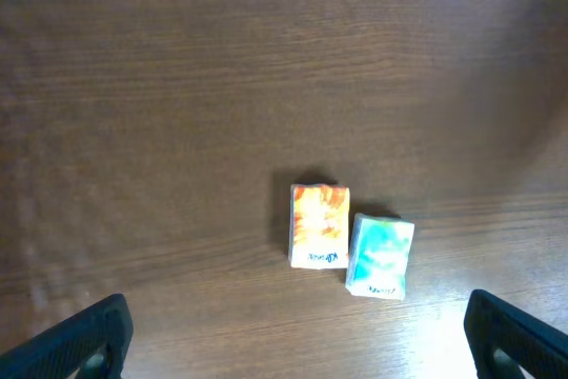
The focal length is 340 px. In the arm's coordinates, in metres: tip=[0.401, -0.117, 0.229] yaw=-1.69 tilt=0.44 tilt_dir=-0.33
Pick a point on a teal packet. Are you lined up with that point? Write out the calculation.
Teal packet: at (382, 235)
Spot straight below the gripper: (275, 219)
Offset right in the picture ≈ 0.096 m
Offset up in the picture ≈ -0.011 m
Picture right, in the arm's axes = (cos(yaw), sin(yaw)) = (cos(-1.69), sin(-1.69)) = (-0.119, -0.993)
Picture up, in the arm's axes = (-sin(yaw), cos(yaw)) = (0.993, -0.119)
Move = offset right * picture right + offset up * picture up = 0.096 * (-0.119, -0.993) + (-0.011) * (0.993, -0.119) = (-0.022, -0.094) m
Target = tip + move = (0.401, -0.117) + (-0.022, -0.094) = (0.379, -0.211) m
Length of the move = sqrt((-0.022)^2 + (-0.094)^2) = 0.097 m
Lined up (within 0.02 m)? 0.097 >= 0.02, so no
